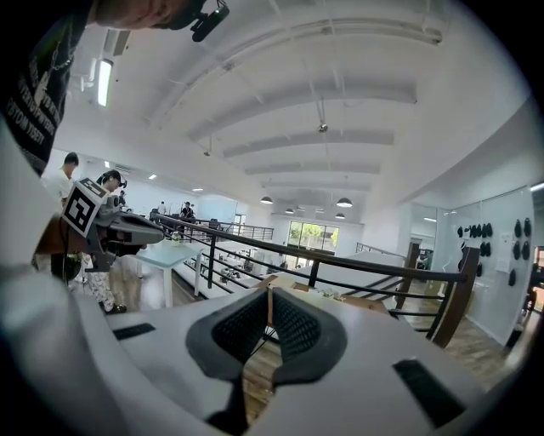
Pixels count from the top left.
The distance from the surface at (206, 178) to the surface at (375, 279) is 5.7 m.
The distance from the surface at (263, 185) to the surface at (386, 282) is 5.9 m.
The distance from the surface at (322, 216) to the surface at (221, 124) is 5.4 m.
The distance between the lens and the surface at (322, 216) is 6.0 m.
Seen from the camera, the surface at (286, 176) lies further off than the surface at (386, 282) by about 3.7 m.
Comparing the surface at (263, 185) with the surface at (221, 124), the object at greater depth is the surface at (263, 185).
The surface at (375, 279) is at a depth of 1.9 m.
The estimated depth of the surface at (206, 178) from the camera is 4.3 m.
